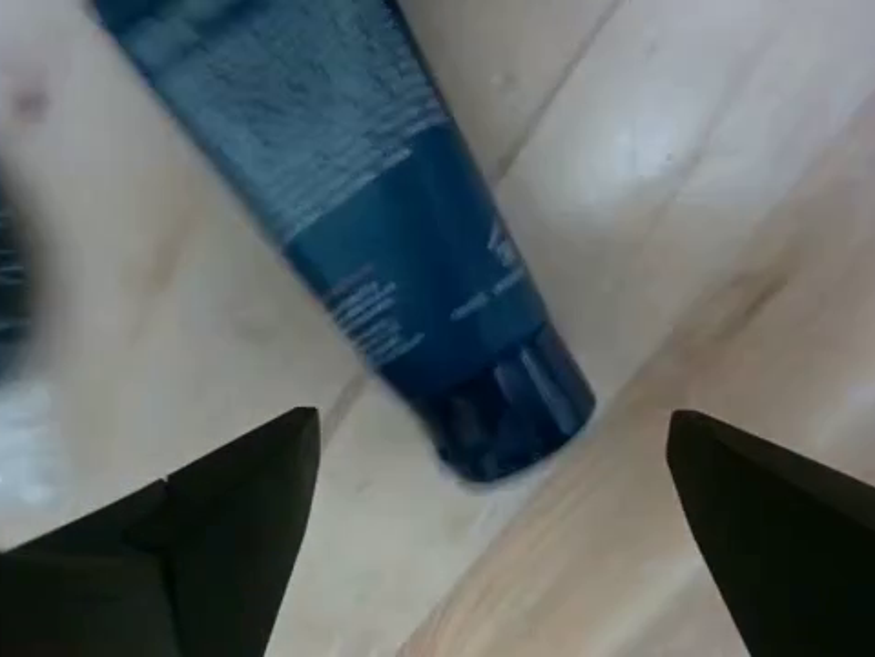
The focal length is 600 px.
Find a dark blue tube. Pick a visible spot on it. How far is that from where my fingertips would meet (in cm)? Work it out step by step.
Where the fingertips would meet: pixel (497, 433), depth ≈ 10.9 cm
Dark blue tube: pixel (290, 81), depth ≈ 8.0 cm
Forward = object depth - fingertip depth = 8.0 - 10.9 = -2.9 cm
Right of the fingertips ≈ -3.1 cm
Down from the fingertips ≈ -5.2 cm
Straight-line distance = sqrt(forward^2 + right^2 + down^2) = sqrt((-2.9)^2 + (-3.1)^2 + (-5.2)^2) = 6.7 cm
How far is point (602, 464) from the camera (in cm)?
12.2
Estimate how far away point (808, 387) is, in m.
0.12
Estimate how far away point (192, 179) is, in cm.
10.3
